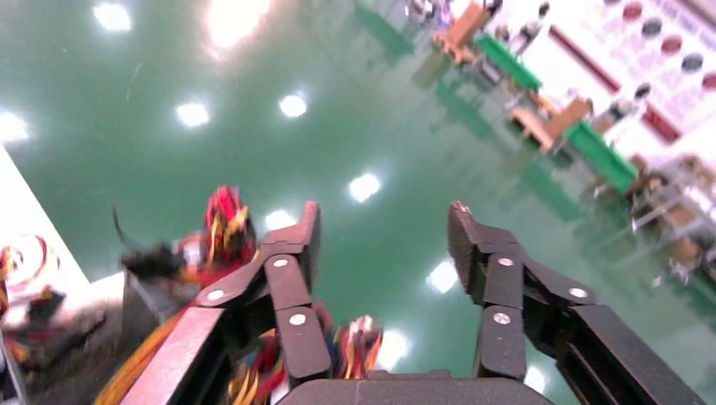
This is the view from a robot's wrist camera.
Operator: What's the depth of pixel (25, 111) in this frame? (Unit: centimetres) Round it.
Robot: Maybe 139 centimetres.
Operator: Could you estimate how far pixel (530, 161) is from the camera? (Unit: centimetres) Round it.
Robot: 479 centimetres.
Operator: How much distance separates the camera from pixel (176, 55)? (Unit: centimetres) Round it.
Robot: That's 210 centimetres.
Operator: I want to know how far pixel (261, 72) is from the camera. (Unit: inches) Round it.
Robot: I'd estimate 99 inches.
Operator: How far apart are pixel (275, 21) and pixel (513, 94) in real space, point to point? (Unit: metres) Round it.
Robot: Approximately 4.07 metres.
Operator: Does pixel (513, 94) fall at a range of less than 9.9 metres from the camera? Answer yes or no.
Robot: yes
